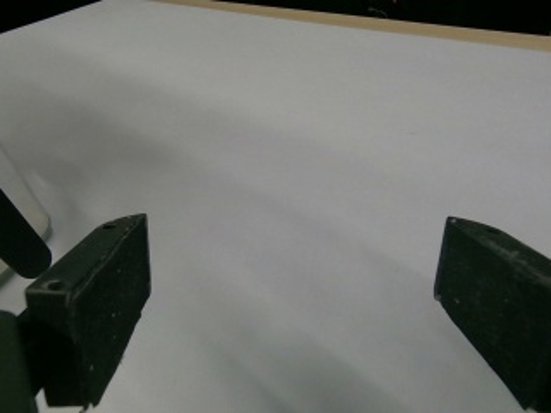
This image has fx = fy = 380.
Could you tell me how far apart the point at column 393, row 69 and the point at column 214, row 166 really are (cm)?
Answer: approximately 18 cm
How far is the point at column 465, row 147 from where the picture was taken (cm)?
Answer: approximately 22 cm
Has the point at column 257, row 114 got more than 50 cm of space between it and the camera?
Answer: no
